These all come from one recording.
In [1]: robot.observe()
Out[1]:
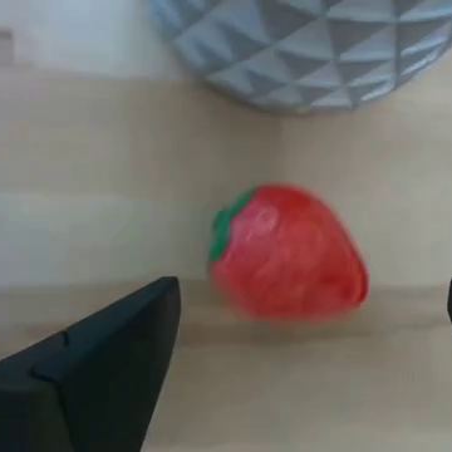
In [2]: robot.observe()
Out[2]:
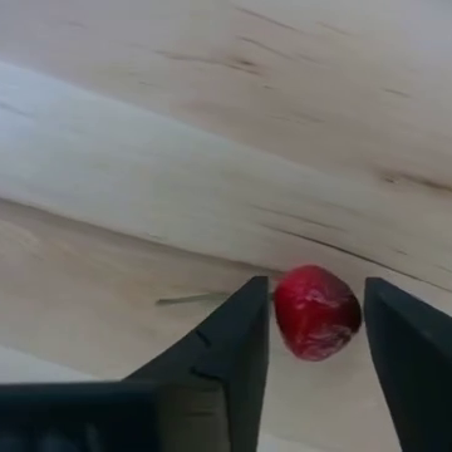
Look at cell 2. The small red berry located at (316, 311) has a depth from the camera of 10.2 cm.
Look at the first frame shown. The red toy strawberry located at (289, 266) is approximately 4.4 cm in width.
